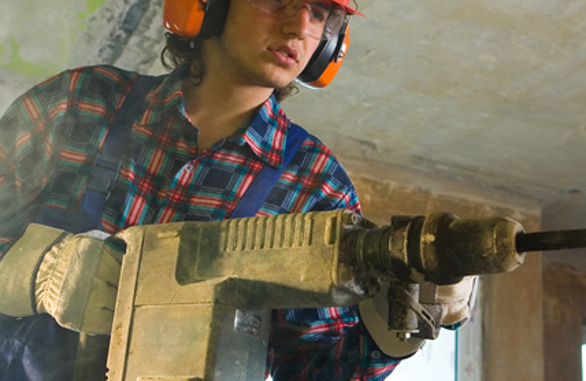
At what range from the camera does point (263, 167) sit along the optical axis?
5.62 ft

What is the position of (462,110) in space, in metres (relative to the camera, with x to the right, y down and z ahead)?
(0.81, -0.39, 3.77)

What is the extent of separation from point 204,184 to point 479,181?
3166 millimetres

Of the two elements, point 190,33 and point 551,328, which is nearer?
point 190,33

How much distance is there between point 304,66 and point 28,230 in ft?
2.26

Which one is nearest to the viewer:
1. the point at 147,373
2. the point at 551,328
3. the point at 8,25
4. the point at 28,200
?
the point at 147,373

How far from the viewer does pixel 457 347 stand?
4.41m

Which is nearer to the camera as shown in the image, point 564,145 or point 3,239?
point 3,239

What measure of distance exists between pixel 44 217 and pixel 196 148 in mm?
331

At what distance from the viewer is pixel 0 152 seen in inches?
65.4

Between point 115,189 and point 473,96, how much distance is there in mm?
2348

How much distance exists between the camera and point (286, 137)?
5.79 ft

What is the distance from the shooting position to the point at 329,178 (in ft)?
5.83

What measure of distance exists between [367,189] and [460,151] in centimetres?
55

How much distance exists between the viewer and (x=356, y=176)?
434 centimetres

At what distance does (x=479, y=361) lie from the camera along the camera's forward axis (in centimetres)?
434

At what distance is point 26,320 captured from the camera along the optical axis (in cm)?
155

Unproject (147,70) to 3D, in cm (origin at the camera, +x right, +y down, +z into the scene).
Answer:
(-63, -52, 354)

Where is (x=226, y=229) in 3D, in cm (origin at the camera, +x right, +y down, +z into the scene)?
(-11, 6, 133)

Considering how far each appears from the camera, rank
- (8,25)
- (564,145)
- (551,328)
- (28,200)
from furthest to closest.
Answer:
(551,328) → (564,145) → (8,25) → (28,200)

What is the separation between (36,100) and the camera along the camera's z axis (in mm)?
1687

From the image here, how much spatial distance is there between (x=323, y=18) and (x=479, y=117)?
7.13ft

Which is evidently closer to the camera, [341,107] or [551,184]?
[341,107]
